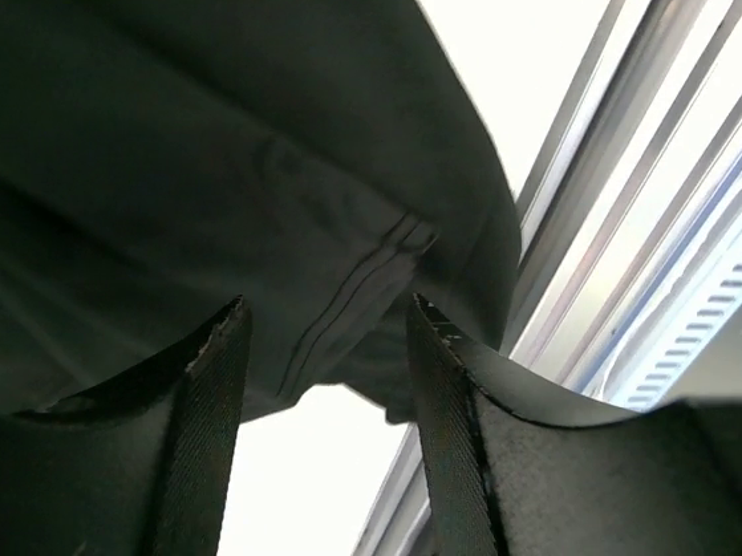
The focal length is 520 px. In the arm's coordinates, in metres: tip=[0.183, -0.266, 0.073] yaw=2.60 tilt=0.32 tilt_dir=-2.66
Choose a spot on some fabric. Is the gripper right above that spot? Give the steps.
Fabric: pixel (166, 117)
Where the gripper would land: (299, 204)
Gap right in the image ≈ -0.041 m
Gap up in the image ≈ 0.036 m
Image right, in the arm's axes = (cos(yaw), sin(yaw)) = (cos(2.60), sin(2.60)) = (-0.857, 0.516)
Image up, in the arm's axes = (-sin(yaw), cos(yaw)) = (-0.516, -0.857)
Move = gap right × image right + gap up × image up = -0.041 × (-0.857, 0.516) + 0.036 × (-0.516, -0.857) = (0.017, -0.052) m
New position = tip + move = (0.183, -0.266) + (0.017, -0.052) = (0.200, -0.318) m
Distance to move = √(0.017² + (-0.052)²) = 0.055 m
Lined up (within 0.02 m)? 0.055 ≥ 0.02, so no
